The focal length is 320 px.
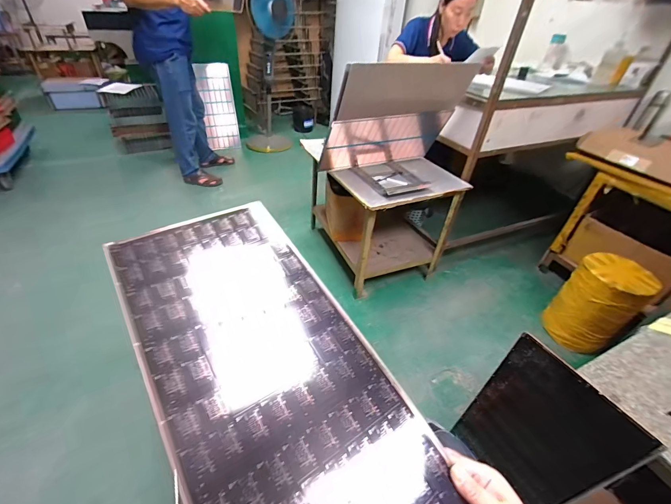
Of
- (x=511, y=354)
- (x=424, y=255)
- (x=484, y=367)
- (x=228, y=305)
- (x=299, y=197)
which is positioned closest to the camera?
(x=511, y=354)

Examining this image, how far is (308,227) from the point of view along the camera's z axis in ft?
5.94

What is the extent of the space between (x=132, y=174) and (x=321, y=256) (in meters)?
1.40

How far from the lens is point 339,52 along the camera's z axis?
8.275ft

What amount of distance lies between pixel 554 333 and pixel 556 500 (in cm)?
81.1

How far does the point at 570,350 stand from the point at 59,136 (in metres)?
3.24

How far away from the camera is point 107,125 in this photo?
7.418 feet

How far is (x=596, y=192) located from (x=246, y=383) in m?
1.52

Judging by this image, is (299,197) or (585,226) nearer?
(585,226)

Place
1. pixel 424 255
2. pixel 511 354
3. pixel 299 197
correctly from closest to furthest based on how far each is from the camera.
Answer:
pixel 511 354, pixel 424 255, pixel 299 197

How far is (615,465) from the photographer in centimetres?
56.7

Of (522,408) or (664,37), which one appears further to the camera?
(664,37)

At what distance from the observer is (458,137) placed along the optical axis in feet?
3.93

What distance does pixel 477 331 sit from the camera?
4.274 feet

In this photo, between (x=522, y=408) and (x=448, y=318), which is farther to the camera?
(x=448, y=318)

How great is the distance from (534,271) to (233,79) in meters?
2.34

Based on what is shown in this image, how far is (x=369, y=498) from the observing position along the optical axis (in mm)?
318

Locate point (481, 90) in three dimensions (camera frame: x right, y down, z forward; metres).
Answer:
(0.630, -0.694, 1.383)

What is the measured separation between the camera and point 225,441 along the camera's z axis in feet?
1.07

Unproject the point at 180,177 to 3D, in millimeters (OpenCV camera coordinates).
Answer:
(-1027, -491, 2070)

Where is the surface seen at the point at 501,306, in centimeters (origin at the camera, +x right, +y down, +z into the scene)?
(72.2, 23.8, 139.7)

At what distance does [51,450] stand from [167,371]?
2.634 feet

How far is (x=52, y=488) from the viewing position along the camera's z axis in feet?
2.46
